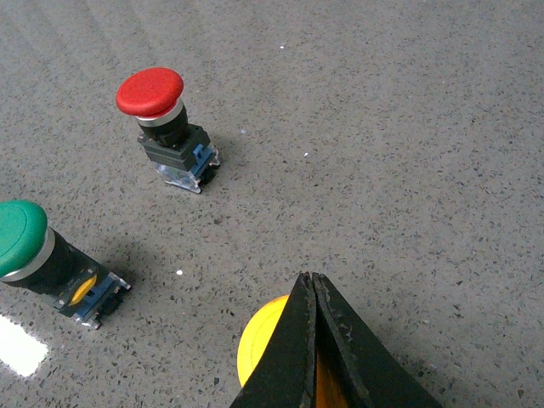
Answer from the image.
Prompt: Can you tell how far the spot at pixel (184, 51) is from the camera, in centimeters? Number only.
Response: 35.6

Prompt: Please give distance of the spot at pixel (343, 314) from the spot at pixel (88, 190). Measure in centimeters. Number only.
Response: 24.0

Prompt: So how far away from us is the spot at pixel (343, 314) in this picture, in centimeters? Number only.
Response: 7.8

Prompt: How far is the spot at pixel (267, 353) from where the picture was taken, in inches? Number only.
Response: 2.7

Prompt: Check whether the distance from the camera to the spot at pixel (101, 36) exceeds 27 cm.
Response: yes

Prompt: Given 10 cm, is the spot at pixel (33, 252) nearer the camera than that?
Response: no

